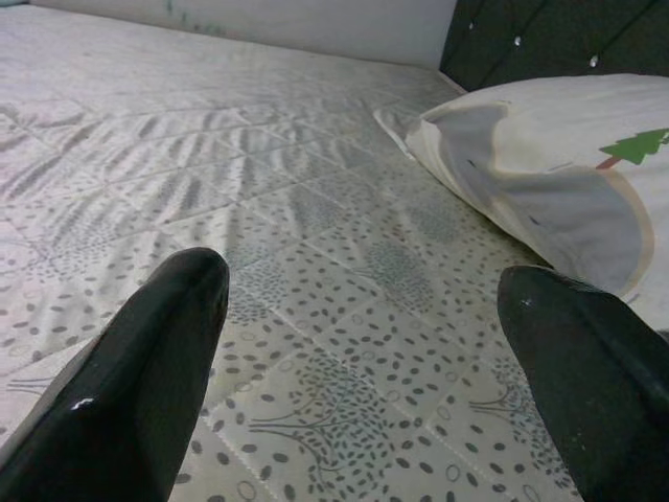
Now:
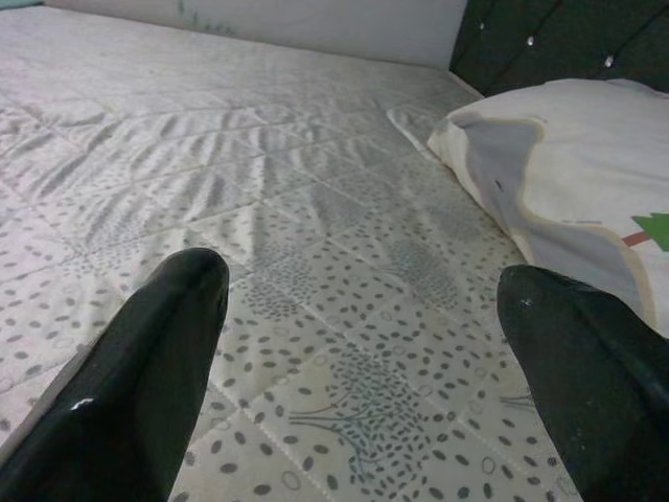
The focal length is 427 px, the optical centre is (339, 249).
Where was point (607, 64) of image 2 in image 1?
[592, 64]
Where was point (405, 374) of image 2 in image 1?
[373, 380]
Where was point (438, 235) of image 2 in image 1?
[417, 237]
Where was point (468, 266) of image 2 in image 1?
[446, 268]
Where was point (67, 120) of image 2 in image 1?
[43, 121]
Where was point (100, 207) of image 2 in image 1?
[71, 210]
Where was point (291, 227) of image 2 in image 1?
[266, 229]
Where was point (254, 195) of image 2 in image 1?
[231, 196]
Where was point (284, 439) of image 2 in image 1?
[243, 448]
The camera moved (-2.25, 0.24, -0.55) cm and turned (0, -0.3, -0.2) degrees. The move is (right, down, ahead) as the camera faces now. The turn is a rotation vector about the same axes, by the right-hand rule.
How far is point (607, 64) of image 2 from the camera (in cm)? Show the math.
Match in image 1: (592, 64)
Lens distortion: small
Corrected for the turn = (592, 64) rotated by (0, 0.3, 0.2) degrees = (596, 64)
Shift in x = 596 − 607 = -11 px
Pixels from centre = 596 − 339 = 257 px
Depth = (focal length × move right − pixels from centre × move ahead) / shift = (427 × (-2.25) − 257 × (-0.55)) / (-11) = (-960.75 − (-141.35)) / (-11) = -819.4 / (-11) = 74.5 cm
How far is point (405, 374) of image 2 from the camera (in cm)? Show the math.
Match in image 1: (373, 380)
Lens distortion: small
Corrected for the turn = (373, 380) rotated by (0, 0.3, 0.2) degrees = (375, 380)
Shift in x = 375 − 405 = -30 px
Pixels from centre = 375 − 339 = 36 px
Depth = (focal length × move right − pixels from centre × move ahead) / shift = (427 × (-2.25) − 36 × (-0.55)) / (-30) = (-960.75 − (-19.8)) / (-30) = -940.95 / (-30) = 31.4 cm
